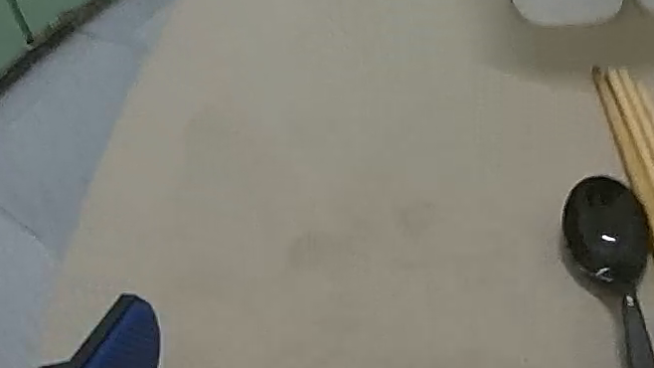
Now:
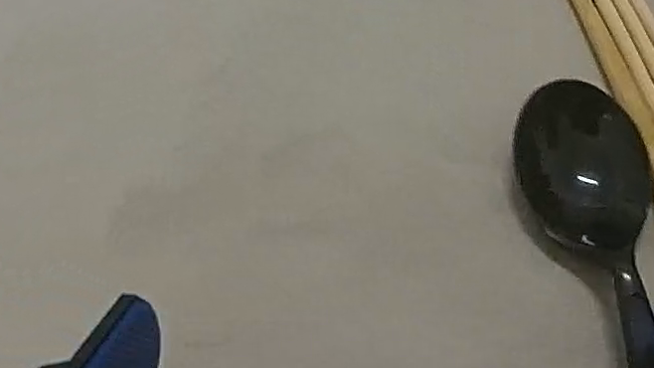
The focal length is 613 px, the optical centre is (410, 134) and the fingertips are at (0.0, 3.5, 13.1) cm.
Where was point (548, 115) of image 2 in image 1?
[585, 197]
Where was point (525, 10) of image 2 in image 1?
[575, 127]
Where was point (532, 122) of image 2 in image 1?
[575, 201]
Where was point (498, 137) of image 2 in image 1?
[549, 213]
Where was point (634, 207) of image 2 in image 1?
[638, 255]
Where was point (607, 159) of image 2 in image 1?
[622, 225]
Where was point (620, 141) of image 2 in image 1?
[631, 214]
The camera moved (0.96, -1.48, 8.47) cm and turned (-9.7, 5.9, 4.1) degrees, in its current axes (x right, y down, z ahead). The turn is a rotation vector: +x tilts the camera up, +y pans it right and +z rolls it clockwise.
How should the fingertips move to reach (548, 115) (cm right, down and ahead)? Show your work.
In image 1: (585, 197)
Lens distortion: small
With the camera's turn undone = (585, 197) rotated by (9.7, -5.9, -4.1) degrees = (518, 83)
Shift in y = 83 - 115 = -32 px
Pixels from centre = 83 - 134 = -51 px
Depth = (focal length * move down - pixels from centre * move ahead) / shift = (613 * (-1.48) - (-51) * 8.47) / (-32) = (-907.24 - (-431.97)) / (-32) = -475.27 / (-32) = 14.9 cm
Right of the camera = (x - centre x) * depth / focal length = (548 - 410) * 14.9 / 613 = 3.4 cm
Down from the camera = (y - centre y) * depth / focal length = (115 - 134) * 14.9 / 613 = -0.5 cm
Offset = (right, down, depth) - fingertips = (3.4, -0.5, 14.9) - (0.0, 3.5, 13.1) = (3.4, -4.0, 1.8) cm
If I closed now, would that point be between the fingertips? no
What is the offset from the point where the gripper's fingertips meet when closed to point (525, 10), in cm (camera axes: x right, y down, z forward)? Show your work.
In image 1: (575, 127)
Lens distortion: too large to triangulate
Depth: about 18.9 cm
Right of the camera = (x - centre x) * depth / focal length = (525 - 410) * 18.9 / 613 = 3.5 cm
Down from the camera = (y - centre y) * depth / focal length = (10 - 134) * 18.9 / 613 = -3.8 cm
Offset = (right, down, depth) - fingertips = (3.5, -3.8, 18.9) - (0.0, 3.5, 13.1) = (3.5, -7.3, 5.8) cm
If I closed now, would that point be between the fingertips? no
